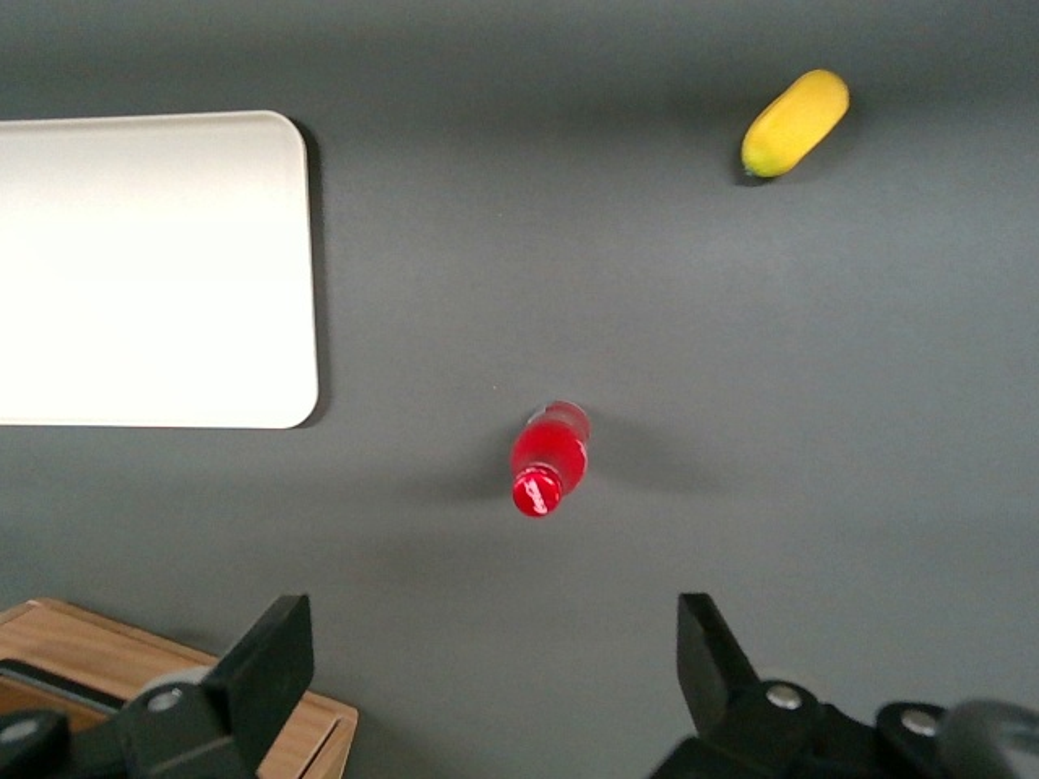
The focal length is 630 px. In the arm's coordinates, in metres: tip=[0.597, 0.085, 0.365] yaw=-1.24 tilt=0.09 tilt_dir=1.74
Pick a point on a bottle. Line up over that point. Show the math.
Bottle: pixel (549, 455)
Where the gripper would land: (555, 412)
Gap right in the image ≈ 0.001 m
Gap up in the image ≈ -0.012 m
Image right, in the arm's axes = (cos(yaw), sin(yaw)) = (cos(-1.24), sin(-1.24)) = (0.325, -0.946)
Image up, in the arm's axes = (-sin(yaw), cos(yaw)) = (0.946, 0.325)
Move = gap right × image right + gap up × image up = 0.001 × (0.325, -0.946) + (-0.012) × (0.946, 0.325) = (-0.011, -0.005) m
New position = tip + move = (0.597, 0.085) + (-0.011, -0.005) = (0.586, 0.080) m
Length of the move = √((-0.011)² + (-0.005)²) = 0.012 m
Lined up to begin with (within 0.02 m)? 0.012 < 0.02, so yes
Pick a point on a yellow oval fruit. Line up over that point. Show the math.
Yellow oval fruit: pixel (809, 109)
Where the gripper would land: (555, 412)
Gap right in the image ≈ 0.183 m
Gap up in the image ≈ 0.213 m
Image right, in the arm's axes = (cos(yaw), sin(yaw)) = (cos(-1.24), sin(-1.24)) = (0.325, -0.946)
Image up, in the arm's axes = (-sin(yaw), cos(yaw)) = (0.946, 0.325)
Move = gap right × image right + gap up × image up = 0.183 × (0.325, -0.946) + 0.213 × (0.946, 0.325) = (0.261, -0.104) m
New position = tip + move = (0.597, 0.085) + (0.261, -0.104) = (0.858, -0.019) m
Length of the move = √(0.261² + (-0.104)²) = 0.281 m
Lined up to begin with (within 0.02 m)? 0.281 ≥ 0.02, so no
